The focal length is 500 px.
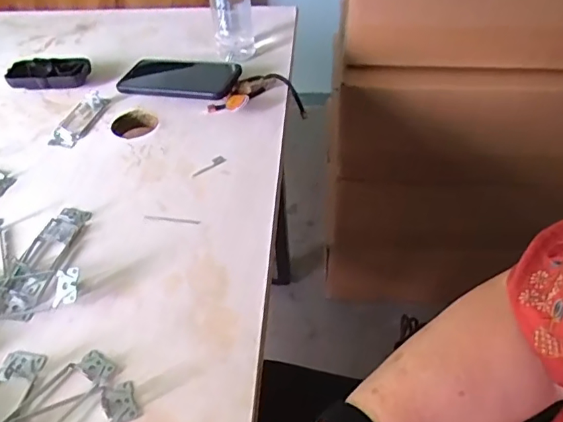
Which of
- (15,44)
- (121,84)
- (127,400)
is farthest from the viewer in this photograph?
(15,44)

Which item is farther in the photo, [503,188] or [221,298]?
[503,188]

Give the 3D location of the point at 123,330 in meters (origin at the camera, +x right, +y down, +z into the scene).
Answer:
(-0.135, 0.102, 0.429)

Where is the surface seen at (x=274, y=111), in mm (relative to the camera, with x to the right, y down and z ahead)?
(-9, -124, 624)

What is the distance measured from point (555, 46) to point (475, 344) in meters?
0.59

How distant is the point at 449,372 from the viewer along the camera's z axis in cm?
33.6

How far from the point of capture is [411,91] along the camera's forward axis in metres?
0.79

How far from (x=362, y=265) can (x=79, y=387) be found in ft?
2.47

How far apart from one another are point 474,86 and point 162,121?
1.570 feet

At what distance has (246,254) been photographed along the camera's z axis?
480mm

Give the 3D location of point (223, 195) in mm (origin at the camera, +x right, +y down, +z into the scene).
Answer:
(-63, -16, 541)

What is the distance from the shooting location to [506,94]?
77.3 cm

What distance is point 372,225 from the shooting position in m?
0.97

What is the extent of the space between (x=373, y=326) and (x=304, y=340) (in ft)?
0.54

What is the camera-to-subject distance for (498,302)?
14.14 inches

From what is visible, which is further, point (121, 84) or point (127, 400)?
point (121, 84)

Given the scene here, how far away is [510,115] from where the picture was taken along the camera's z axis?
795 mm

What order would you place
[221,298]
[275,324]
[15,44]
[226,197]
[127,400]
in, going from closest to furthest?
1. [127,400]
2. [221,298]
3. [226,197]
4. [15,44]
5. [275,324]

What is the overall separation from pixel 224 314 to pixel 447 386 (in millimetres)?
193

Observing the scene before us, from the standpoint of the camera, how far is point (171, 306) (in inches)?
17.62

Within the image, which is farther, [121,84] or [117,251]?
[121,84]

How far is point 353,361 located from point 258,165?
0.74 meters

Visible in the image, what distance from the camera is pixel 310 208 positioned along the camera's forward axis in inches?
52.67
